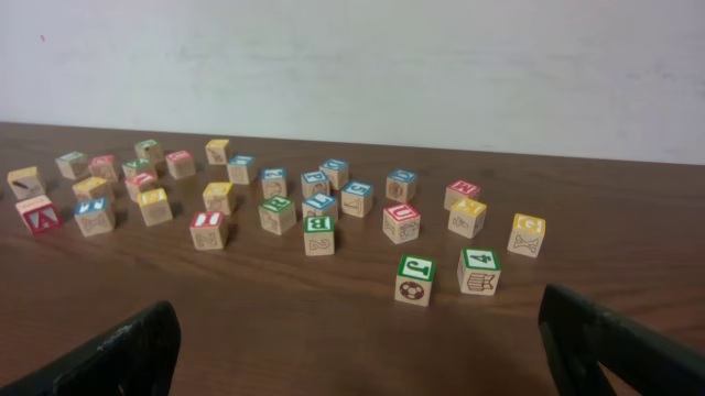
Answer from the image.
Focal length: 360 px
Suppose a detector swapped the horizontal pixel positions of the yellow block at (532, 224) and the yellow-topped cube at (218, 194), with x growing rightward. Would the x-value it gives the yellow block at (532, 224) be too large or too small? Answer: too small
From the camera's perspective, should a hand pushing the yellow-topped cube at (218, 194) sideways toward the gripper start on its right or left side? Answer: left
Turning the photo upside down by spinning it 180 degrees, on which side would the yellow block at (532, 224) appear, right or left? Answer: left
